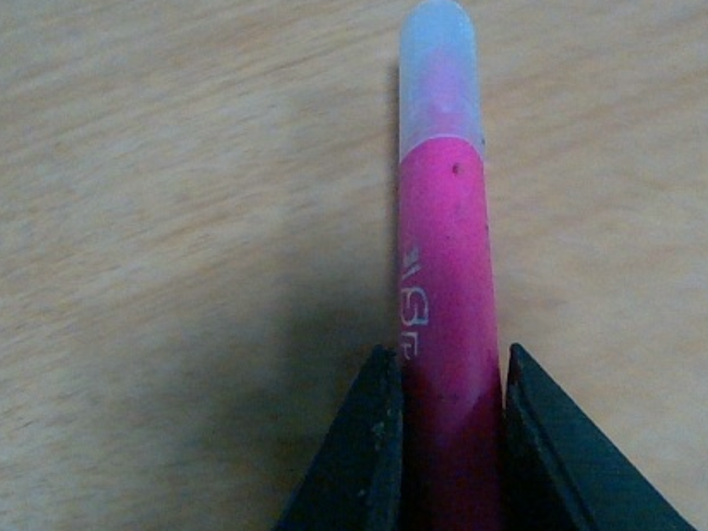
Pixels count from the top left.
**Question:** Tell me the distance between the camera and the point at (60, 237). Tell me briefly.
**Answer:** Close to 0.149 metres.

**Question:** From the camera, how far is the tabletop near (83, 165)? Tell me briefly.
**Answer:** Looks like 0.159 metres.

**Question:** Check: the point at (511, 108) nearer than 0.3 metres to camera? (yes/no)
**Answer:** Yes.

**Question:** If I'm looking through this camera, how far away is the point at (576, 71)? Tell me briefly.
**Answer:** I'd estimate 0.160 metres.

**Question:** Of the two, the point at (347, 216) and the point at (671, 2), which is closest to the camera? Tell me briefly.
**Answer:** The point at (347, 216), by the look of it.

